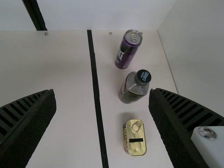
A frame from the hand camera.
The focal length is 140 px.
distance from camera to the surface at <98, 129>?
(A) 17.1 inches
(B) 33.0 inches
(C) 63.5 inches
-> A
Is the purple can at pixel <127, 52> out past 31 inches from the camera?
(A) Yes
(B) No
-> B
For the surface at <58, 145> and the surface at <135, 114>, which is farther from the camera?
(A) the surface at <58, 145>
(B) the surface at <135, 114>
-> B
Between the surface at <202, 78> and the surface at <218, 32>, which is further from where the shot was taken?
(A) the surface at <218, 32>
(B) the surface at <202, 78>
-> B
Is the SPAM tin at pixel <134, 140> in excess of 10 inches from the lens?
(A) No
(B) Yes
-> B
I want to know how far the surface at <215, 70> is from the camera.
(A) 29.8 inches
(B) 60.1 inches
(C) 14.8 inches
(D) 121.0 inches
-> C
Checking: how far is the surface at <214, 94> from my camera right now?
(A) 8.2 inches
(B) 15.1 inches
-> B
